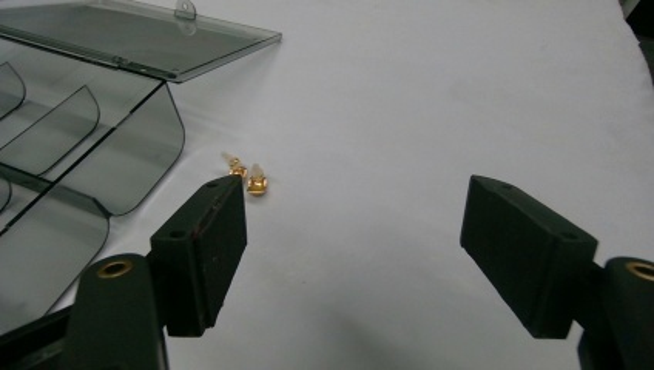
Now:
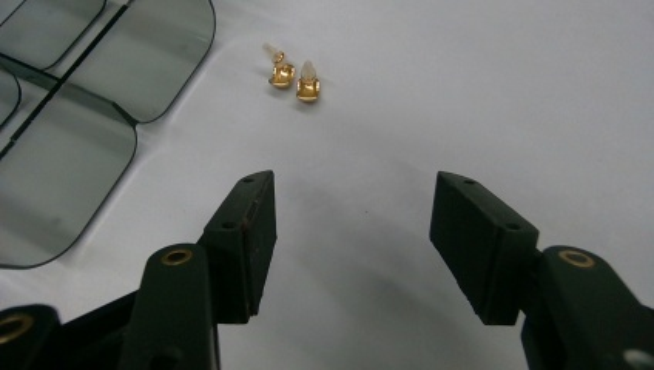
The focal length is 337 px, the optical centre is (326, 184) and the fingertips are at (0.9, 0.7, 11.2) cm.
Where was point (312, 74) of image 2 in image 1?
[260, 173]
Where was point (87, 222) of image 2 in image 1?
[51, 305]
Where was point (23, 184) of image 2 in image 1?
out of view
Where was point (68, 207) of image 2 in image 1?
[35, 292]
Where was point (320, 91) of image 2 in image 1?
[267, 186]
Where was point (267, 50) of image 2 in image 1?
[224, 156]
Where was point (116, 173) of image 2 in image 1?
[86, 259]
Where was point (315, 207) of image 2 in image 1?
[261, 280]
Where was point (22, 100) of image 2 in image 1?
[10, 202]
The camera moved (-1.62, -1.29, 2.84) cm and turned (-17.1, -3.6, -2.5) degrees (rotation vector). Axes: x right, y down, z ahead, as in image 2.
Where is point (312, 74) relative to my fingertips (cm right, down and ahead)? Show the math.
Match in image 1: (260, 173)
Lens distortion: small
With the camera's turn undone = (260, 173) rotated by (17.1, 3.6, 2.5) degrees = (282, 66)
Parallax in x = 282 − 312 = -30 px
Pixels from centre = 282 − 326 = -44 px
Depth = (focal length × move right − pixels from centre × move ahead) / parallax = (337 × (-1.62) − (-44) × 2.84) / (-30) = (-545.94 − (-124.96)) / (-30) = -420.98 / (-30) = 14.0 cm
Right of the camera = (x − centre x) × depth / focal length = (312 − 326) × 14.0 / 337 = -0.6 cm
Down from the camera = (y − centre y) × depth / focal length = (74 − 184) × 14.0 / 337 = -4.6 cm
Offset = (right, down, depth) − fingertips = (-0.6, -4.6, 14.0) − (0.9, 0.7, 11.2) = (-1.5, -5.3, 2.8) cm
If I closed now, would that point be between the fingertips? no
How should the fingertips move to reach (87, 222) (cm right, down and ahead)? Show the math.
Match in image 1: (51, 305)
Lens distortion: small
With the camera's turn undone = (51, 305) rotated by (17.1, 3.6, 2.5) degrees = (95, 186)
Parallax in y = 186 − 222 = -36 px
Pixels from centre = 186 − 184 = 2 px
Depth = (focal length × move down − pixels from centre × move ahead) / parallax = (337 × (-1.29) − 2 × 2.84) / (-36) = (-434.73 − 5.68) / (-36) = -440.41 / (-36) = 12.2 cm
Right of the camera = (x − centre x) × depth / focal length = (87 − 326) × 12.2 / 337 = -8.7 cm
Down from the camera = (y − centre y) × depth / focal length = (222 − 184) × 12.2 / 337 = 1.4 cm
Offset = (right, down, depth) − fingertips = (-8.7, 1.4, 12.2) − (0.9, 0.7, 11.2) = (-9.6, 0.7, 1.0) cm
If I closed now, would that point be between the fingertips? no
